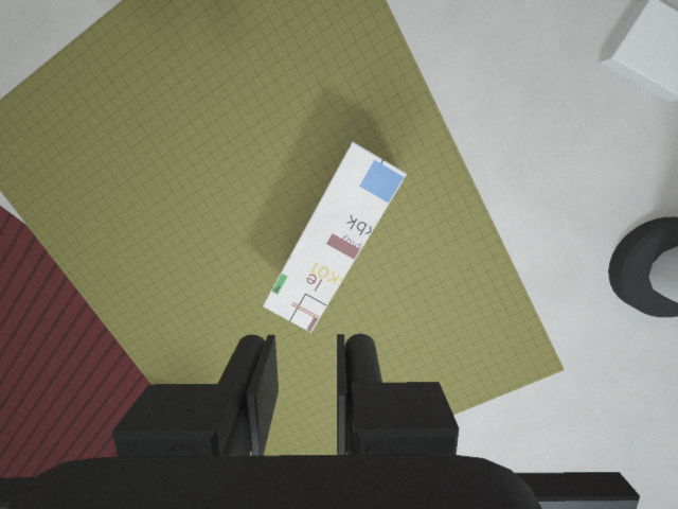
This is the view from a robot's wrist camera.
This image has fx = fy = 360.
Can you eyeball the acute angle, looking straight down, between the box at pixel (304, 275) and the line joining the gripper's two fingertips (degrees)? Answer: Approximately 60 degrees
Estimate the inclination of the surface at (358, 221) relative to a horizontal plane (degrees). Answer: Approximately 0 degrees
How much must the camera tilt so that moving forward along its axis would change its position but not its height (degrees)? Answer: Approximately 74 degrees
